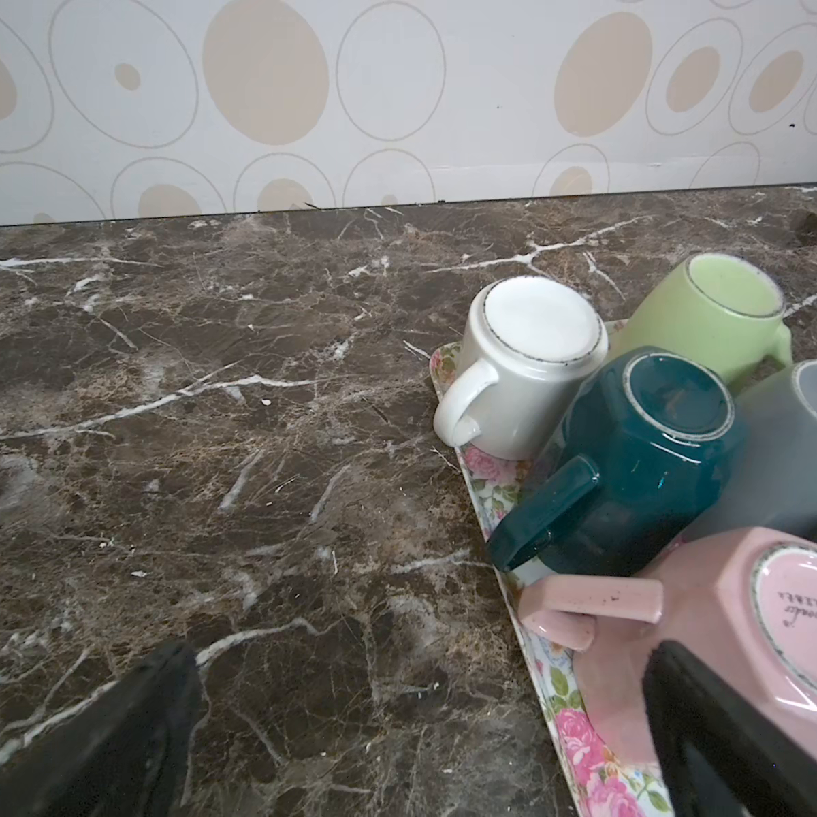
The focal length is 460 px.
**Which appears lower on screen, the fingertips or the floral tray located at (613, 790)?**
the floral tray located at (613, 790)

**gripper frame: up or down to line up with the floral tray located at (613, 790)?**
down

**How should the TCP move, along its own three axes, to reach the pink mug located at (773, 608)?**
117 millimetres right / 34 millimetres down / 44 millimetres forward

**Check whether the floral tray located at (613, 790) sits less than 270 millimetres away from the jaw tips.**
yes

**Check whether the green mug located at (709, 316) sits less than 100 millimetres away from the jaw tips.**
no

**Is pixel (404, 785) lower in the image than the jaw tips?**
yes

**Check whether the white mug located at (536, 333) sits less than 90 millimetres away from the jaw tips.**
no

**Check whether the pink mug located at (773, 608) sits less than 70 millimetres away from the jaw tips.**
no

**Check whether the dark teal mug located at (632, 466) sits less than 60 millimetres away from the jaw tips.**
no

